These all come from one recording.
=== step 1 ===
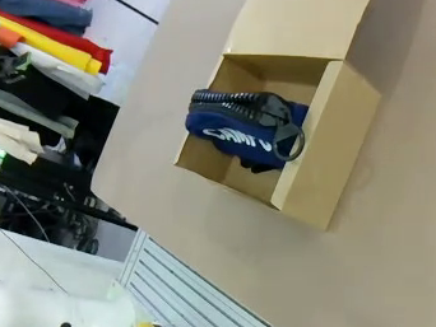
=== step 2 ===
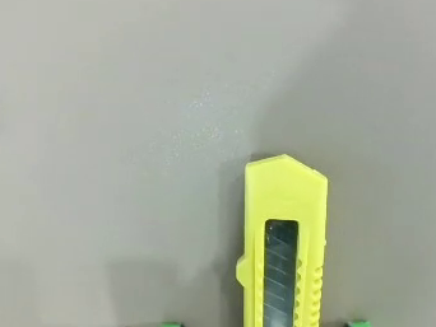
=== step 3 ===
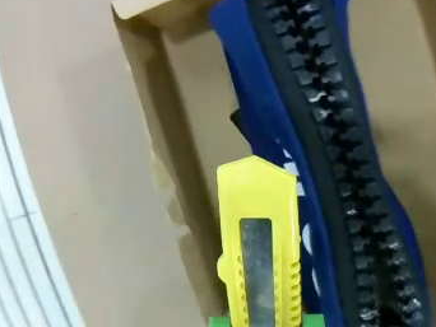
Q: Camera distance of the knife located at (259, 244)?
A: around 13.3 cm
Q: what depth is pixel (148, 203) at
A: around 33.6 cm
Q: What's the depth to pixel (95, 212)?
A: around 34.4 cm
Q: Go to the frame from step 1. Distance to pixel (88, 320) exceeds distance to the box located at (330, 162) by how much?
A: around 43.1 cm
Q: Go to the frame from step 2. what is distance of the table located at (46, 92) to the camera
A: around 13.2 cm
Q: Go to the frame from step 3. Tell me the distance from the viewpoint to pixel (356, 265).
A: around 18.2 cm
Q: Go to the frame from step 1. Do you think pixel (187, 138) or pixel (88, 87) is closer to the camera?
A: pixel (187, 138)
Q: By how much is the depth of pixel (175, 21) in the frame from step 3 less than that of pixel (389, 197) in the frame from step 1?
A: 18.6 cm
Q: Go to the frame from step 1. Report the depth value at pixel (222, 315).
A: around 80.2 cm
